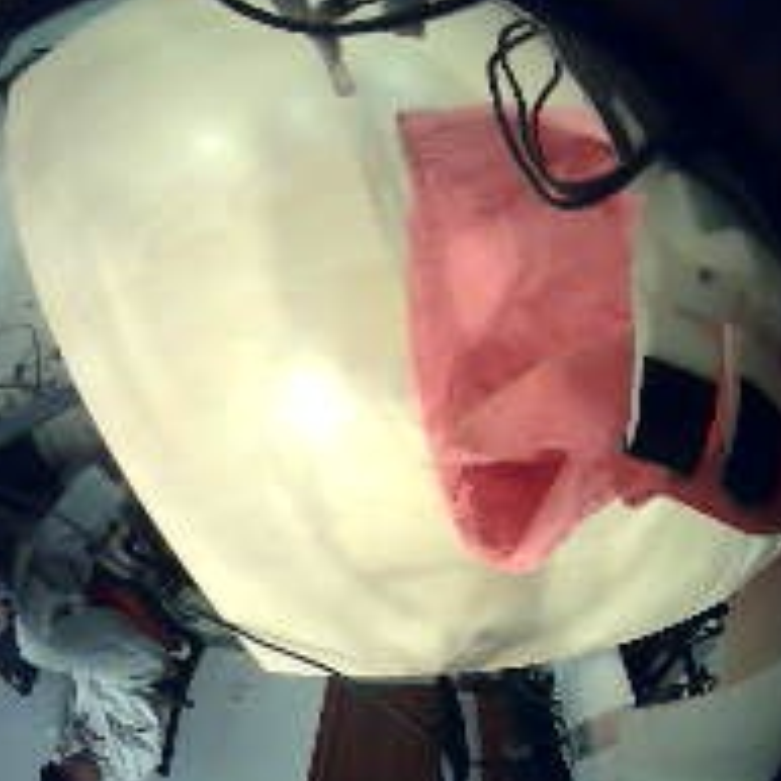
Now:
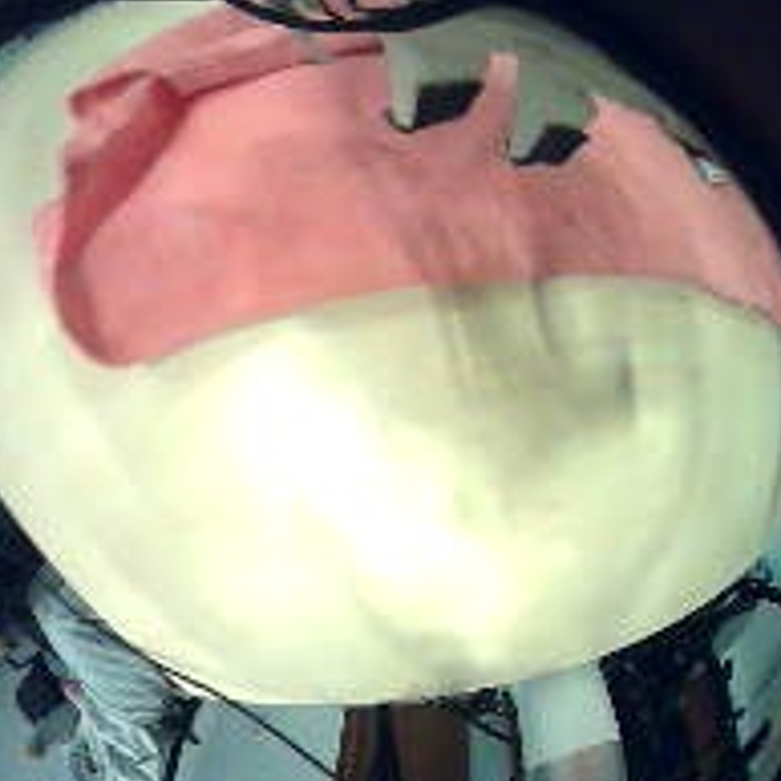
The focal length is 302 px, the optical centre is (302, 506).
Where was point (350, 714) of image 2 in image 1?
[331, 687]
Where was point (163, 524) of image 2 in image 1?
[390, 506]
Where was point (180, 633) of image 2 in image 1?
[312, 609]
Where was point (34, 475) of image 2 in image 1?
[204, 425]
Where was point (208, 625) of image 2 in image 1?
[359, 602]
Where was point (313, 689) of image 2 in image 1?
[416, 661]
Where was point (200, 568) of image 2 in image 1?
[399, 550]
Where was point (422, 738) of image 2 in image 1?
[399, 716]
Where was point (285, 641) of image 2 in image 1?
[430, 617]
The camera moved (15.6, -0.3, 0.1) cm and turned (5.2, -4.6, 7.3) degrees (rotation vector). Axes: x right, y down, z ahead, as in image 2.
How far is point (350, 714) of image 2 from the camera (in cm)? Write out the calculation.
In image 1: (331, 687)
Lens distortion: too large to triangulate
Depth by eye ≈ 137.3 cm
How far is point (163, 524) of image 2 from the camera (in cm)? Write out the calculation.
In image 1: (390, 506)
Lens distortion: small
With the camera's turn undone = (390, 506) rotated by (-5.2, 4.6, -7.3) degrees = (418, 521)
Shift in x = 418 - 163 = 255 px
Pixels from centre = 418 - 302 = 116 px
Depth = (focal length × move right - pixels from centre × move ahead) / shift = (302 × 15.6 - 116 × 0.1) / 255 = (4711.2 - 11.6) / 255 = 4699.6 / 255 = 18.4 cm
